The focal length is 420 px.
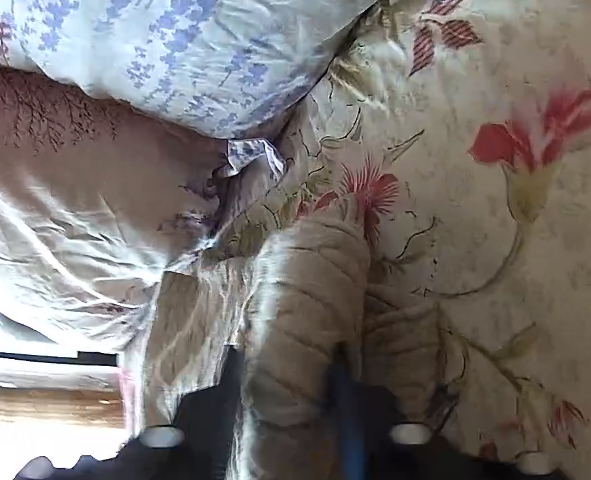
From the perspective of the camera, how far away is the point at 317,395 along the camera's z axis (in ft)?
0.33

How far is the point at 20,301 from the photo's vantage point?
0.31 metres

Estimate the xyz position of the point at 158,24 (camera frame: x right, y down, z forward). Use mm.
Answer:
(-49, -78, 132)

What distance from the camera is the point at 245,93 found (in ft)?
0.58

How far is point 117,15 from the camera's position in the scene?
0.12 metres

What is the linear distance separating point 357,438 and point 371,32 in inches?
5.44

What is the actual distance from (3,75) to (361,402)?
9.64 inches

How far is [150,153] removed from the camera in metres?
0.23

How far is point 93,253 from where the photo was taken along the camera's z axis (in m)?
0.25

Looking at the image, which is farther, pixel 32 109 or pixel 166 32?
pixel 32 109

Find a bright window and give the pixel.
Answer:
[2, 455]

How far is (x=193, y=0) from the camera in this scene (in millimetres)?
121

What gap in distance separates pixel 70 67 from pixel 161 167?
8.7cm

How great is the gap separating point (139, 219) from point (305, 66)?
5.35 inches

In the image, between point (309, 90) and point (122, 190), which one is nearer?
point (309, 90)

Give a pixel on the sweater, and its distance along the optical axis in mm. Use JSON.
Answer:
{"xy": [308, 285], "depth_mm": 111}

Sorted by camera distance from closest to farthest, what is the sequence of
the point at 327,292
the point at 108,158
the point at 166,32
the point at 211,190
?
1. the point at 327,292
2. the point at 166,32
3. the point at 108,158
4. the point at 211,190

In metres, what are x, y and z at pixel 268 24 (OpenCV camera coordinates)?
(-0.009, -0.077, 0.137)

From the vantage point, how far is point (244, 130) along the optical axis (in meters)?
0.20
